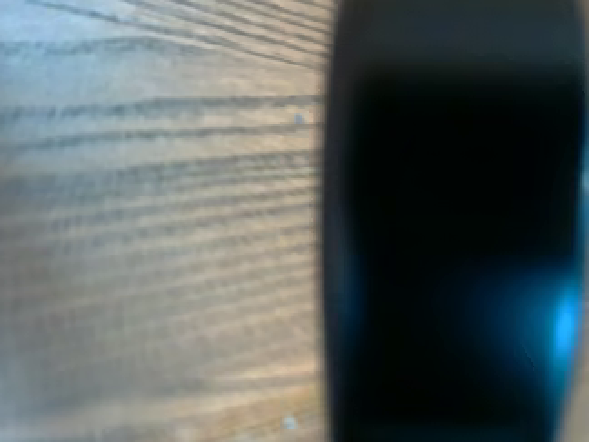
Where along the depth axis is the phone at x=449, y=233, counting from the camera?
About 1.9 inches

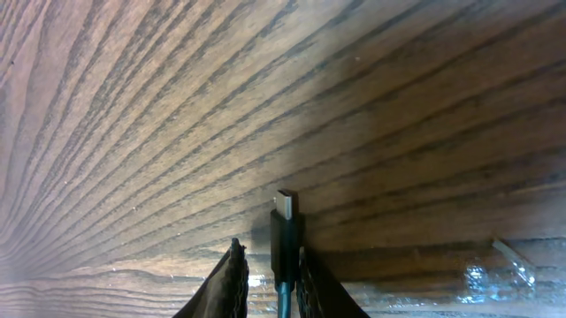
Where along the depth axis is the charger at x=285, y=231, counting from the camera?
About 3.6 inches

